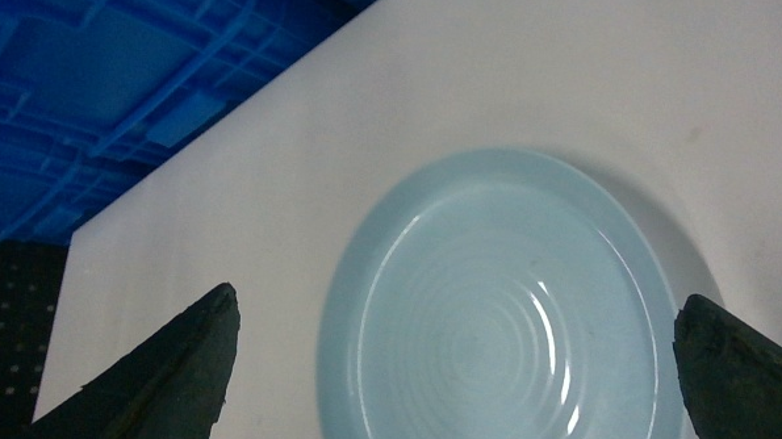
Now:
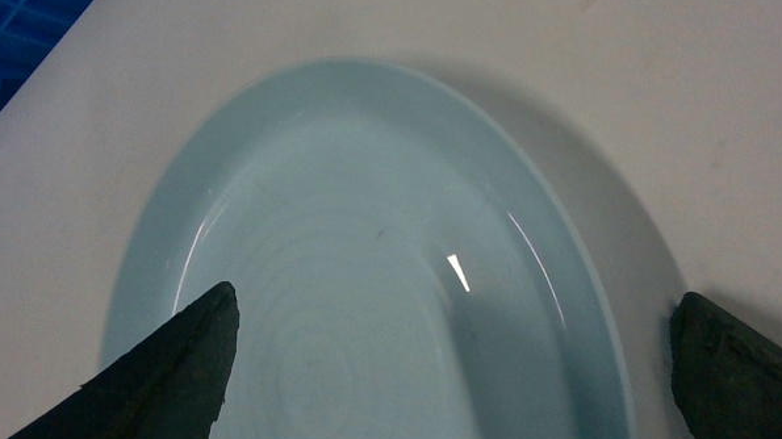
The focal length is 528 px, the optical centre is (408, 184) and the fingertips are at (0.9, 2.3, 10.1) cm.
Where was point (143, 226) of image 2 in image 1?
[362, 230]
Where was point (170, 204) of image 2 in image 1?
[380, 219]
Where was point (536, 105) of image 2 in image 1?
[649, 198]
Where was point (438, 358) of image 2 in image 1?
[567, 350]
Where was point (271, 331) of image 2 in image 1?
[447, 314]
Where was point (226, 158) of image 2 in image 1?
[424, 195]
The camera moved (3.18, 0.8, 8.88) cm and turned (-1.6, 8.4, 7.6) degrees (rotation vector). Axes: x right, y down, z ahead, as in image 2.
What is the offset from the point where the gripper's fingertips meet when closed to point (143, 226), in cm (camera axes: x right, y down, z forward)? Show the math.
In image 1: (362, 230)
Lens distortion: small
Without the rotation = (362, 230) rotated by (1.6, -8.4, -7.6) degrees = (289, 227)
Shift in x = 289 - 143 = 146 px
Pixels from centre = 289 - 408 = -119 px
Depth = (focal length * move right - pixels from centre * move ahead) / shift = (528 * 3.18 - (-119) * 8.88) / 146 = (1679.04 - (-1056.72)) / 146 = 2735.76 / 146 = 18.7 cm
Right of the camera = (x - centre x) * depth / focal length = (143 - 408) * 18.7 / 528 = -9.4 cm
Down from the camera = (y - centre y) * depth / focal length = (226 - 184) * 18.7 / 528 = 1.5 cm
Offset = (right, down, depth) - fingertips = (-9.4, 1.5, 18.7) - (0.9, 2.3, 10.1) = (-10.3, -0.8, 8.6) cm
Would closing now pinch that exact spot? no
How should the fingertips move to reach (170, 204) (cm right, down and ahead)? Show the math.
In image 1: (380, 219)
Lens distortion: small
Without the rotation = (380, 219) rotated by (1.6, -8.4, -7.6) degrees = (306, 213)
Shift in x = 306 - 170 = 136 px
Pixels from centre = 306 - 408 = -102 px
Depth = (focal length * move right - pixels from centre * move ahead) / shift = (528 * 3.18 - (-102) * 8.88) / 136 = (1679.04 - (-905.76)) / 136 = 2584.8 / 136 = 19.0 cm
Right of the camera = (x - centre x) * depth / focal length = (170 - 408) * 19.0 / 528 = -8.6 cm
Down from the camera = (y - centre y) * depth / focal length = (204 - 184) * 19.0 / 528 = 0.7 cm
Offset = (right, down, depth) - fingertips = (-8.6, 0.7, 19.0) - (0.9, 2.3, 10.1) = (-9.5, -1.6, 8.9) cm
Would closing now pinch that exact spot? no
